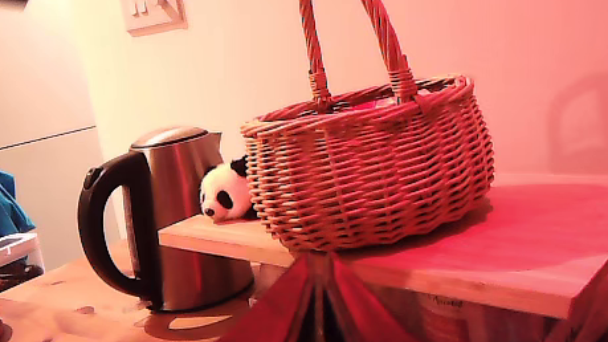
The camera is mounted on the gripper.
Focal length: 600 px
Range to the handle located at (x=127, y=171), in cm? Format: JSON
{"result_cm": 72.4}

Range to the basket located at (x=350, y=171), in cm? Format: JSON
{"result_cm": 46.8}

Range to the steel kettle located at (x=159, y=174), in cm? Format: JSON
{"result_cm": 73.7}

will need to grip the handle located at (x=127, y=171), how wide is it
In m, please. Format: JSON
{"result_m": 0.086}

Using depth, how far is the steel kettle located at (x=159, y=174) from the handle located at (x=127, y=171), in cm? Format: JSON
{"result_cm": 3.7}

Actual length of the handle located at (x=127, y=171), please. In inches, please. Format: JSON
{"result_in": 6.3}

